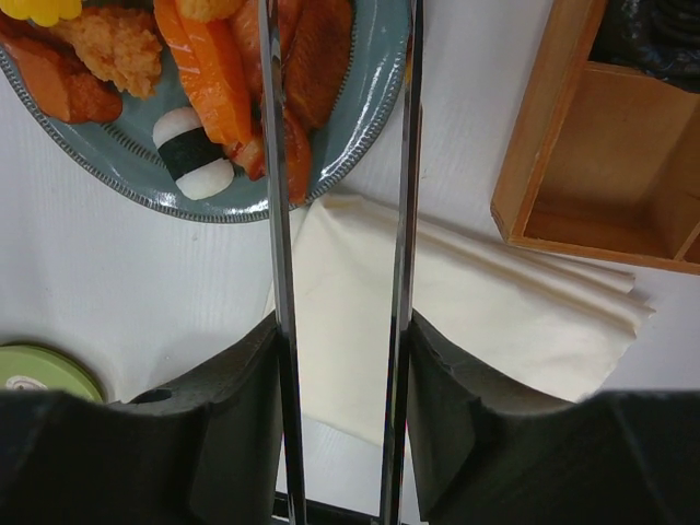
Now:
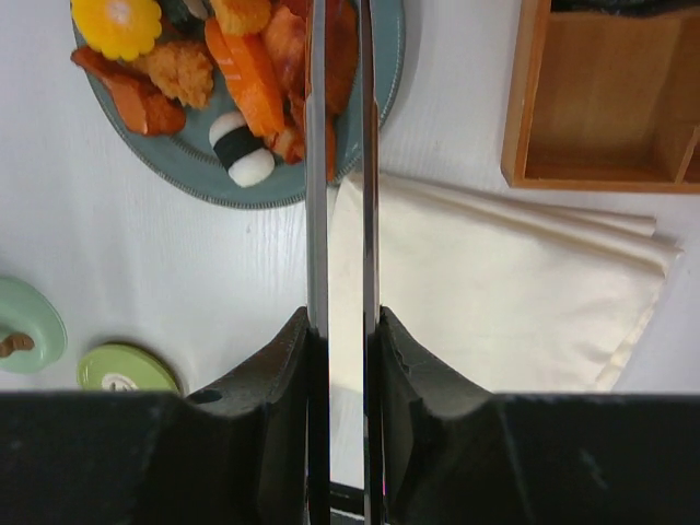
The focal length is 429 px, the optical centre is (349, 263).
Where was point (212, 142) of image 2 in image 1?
[157, 143]
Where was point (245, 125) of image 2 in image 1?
[201, 128]
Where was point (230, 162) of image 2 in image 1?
[179, 173]
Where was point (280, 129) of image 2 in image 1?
[245, 140]
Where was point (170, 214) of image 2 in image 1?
[97, 211]
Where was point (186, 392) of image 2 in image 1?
[111, 399]
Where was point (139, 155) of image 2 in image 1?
[58, 142]
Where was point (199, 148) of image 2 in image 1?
[139, 142]
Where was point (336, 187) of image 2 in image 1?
[306, 207]
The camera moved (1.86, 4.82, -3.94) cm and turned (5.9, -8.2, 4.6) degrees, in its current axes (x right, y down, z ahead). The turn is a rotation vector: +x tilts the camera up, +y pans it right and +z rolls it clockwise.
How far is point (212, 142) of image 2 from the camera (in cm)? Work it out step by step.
Same point in image 1: (157, 143)
Lens distortion: small
Corrected for the turn = (157, 143) rotated by (-5.9, 8.2, -4.6) degrees = (223, 207)
Parallax in y = 207 - 142 = 65 px
Pixels from centre = 207 - 263 = -56 px
Depth = (focal length * move down - pixels from centre * move ahead) / parallax = (429 * 4.82 - (-56) * (-3.94)) / 65 = (2067.78 - 220.64) / 65 = 1847.14 / 65 = 28.4 cm
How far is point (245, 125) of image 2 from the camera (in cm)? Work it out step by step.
Same point in image 1: (201, 128)
Lens distortion: small
Corrected for the turn = (201, 128) rotated by (-5.9, 8.2, -4.6) degrees = (262, 188)
Parallax in y = 188 - 125 = 63 px
Pixels from centre = 188 - 263 = -75 px
Depth = (focal length * move down - pixels from centre * move ahead) / parallax = (429 * 4.82 - (-75) * (-3.94)) / 63 = (2067.78 - 295.5) / 63 = 1772.28 / 63 = 28.1 cm
